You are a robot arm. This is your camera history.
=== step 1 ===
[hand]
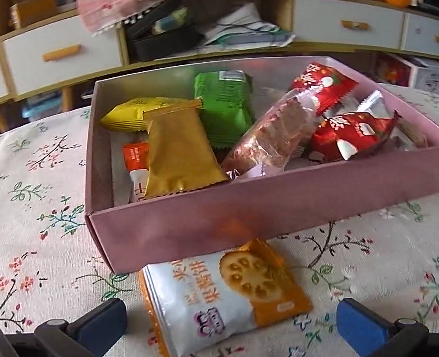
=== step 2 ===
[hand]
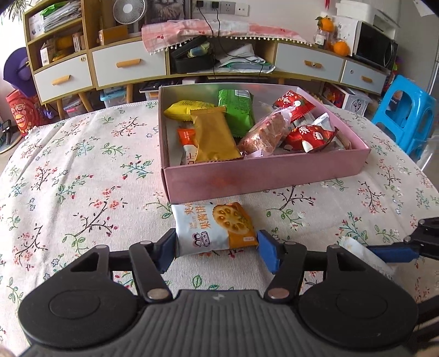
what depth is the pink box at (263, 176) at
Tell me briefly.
About 7.5 in.
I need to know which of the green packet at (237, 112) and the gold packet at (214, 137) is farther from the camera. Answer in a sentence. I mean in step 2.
The green packet, it's more distant.
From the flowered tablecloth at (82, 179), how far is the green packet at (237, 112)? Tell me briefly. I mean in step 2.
Approximately 8.0 in.
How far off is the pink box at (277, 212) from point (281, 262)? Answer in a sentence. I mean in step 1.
It comes to 1.0 in.
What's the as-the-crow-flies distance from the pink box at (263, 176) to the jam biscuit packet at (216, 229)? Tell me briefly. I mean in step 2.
roughly 3.1 in
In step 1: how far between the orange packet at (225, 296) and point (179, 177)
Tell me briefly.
Somewhere around 2.4 in.
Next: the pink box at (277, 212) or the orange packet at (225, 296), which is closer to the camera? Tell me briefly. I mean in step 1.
Looks like the orange packet.
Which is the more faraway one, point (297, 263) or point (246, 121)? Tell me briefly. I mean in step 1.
Point (246, 121), I'd say.
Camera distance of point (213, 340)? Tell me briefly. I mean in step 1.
Approximately 4.9 in.
